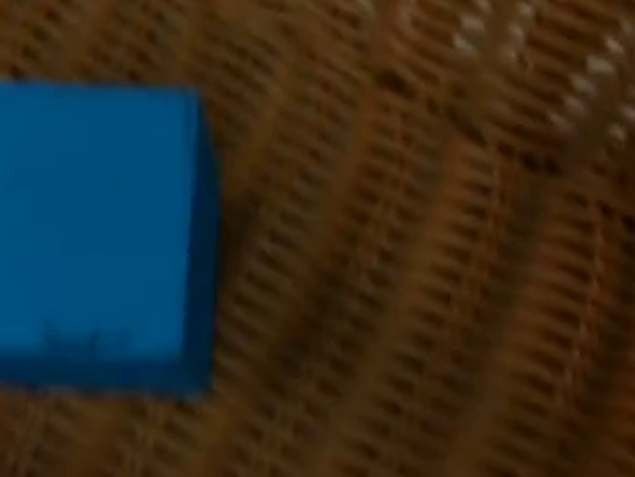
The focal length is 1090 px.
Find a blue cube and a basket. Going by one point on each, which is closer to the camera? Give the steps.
Blue cube: at (69, 220), depth: about 20.5 cm
Basket: at (540, 350), depth: about 25.6 cm
Compare the depths: 20.5 < 25.6
Closer: blue cube
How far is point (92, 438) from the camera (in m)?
0.25
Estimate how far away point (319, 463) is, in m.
0.25
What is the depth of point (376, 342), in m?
0.26
